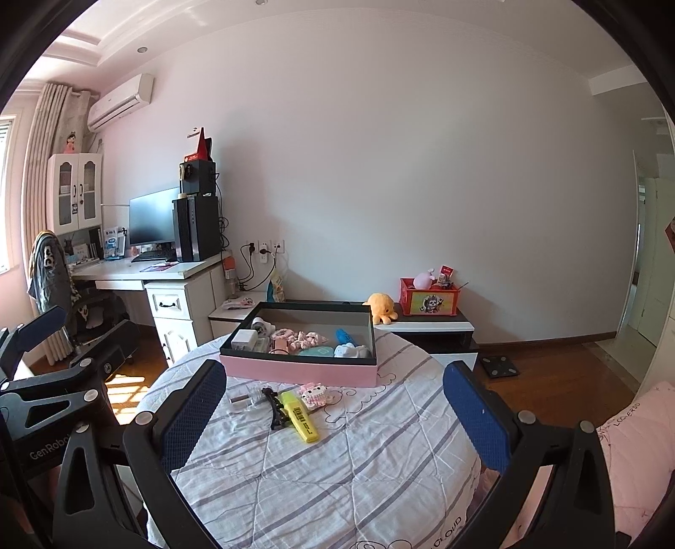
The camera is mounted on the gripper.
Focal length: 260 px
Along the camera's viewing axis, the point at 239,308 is 56 inches out.
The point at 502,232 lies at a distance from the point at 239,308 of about 68 inches.
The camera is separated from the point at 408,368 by 18 inches.
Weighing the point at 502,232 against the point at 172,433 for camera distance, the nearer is the point at 172,433.
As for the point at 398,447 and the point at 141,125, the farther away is the point at 141,125.
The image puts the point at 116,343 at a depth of 4 inches.
